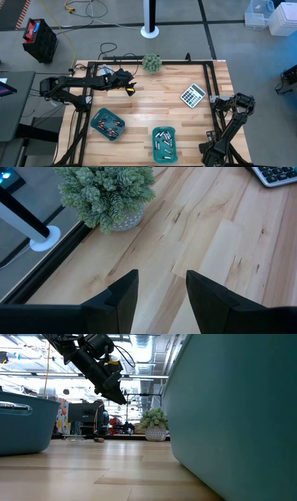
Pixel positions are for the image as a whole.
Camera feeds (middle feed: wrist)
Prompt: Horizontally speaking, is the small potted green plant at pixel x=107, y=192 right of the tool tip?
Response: no

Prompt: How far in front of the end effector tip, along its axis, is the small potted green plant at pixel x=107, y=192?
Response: 14.7 centimeters

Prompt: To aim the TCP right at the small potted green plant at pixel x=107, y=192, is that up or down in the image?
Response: up

